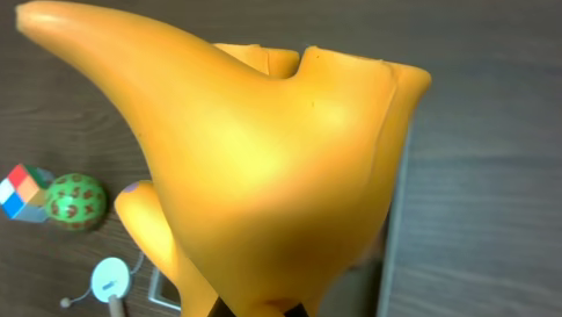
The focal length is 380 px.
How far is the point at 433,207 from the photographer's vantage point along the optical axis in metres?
0.38

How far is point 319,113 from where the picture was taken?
77 mm

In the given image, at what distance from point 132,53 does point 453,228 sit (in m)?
0.36

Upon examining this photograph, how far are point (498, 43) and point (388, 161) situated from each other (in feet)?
1.31

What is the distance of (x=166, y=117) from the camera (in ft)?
0.24

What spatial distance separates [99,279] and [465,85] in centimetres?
45.7

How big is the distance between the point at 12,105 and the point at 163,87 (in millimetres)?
605

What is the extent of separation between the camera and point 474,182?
14.74 inches

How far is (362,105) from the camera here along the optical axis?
0.257 feet

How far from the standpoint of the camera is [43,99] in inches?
20.69

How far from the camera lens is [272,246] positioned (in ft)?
0.26

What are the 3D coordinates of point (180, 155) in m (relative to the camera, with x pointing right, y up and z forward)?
(-0.020, 0.001, 0.074)

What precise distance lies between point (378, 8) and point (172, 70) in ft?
1.40

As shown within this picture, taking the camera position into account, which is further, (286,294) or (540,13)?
(540,13)

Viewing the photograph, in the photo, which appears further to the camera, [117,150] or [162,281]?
[117,150]

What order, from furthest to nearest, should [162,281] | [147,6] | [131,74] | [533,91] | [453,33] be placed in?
[147,6], [453,33], [533,91], [162,281], [131,74]

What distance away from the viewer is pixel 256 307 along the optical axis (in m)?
0.08

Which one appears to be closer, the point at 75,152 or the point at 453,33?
the point at 453,33

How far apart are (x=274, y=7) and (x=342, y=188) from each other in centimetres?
44.7

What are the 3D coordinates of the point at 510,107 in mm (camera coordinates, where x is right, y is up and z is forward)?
(226, 50, 387)

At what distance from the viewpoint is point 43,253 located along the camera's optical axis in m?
0.46

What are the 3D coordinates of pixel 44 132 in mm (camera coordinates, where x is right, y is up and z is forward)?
(-334, 36, 508)

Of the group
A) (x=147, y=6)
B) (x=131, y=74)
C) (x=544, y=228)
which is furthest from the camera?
(x=147, y=6)
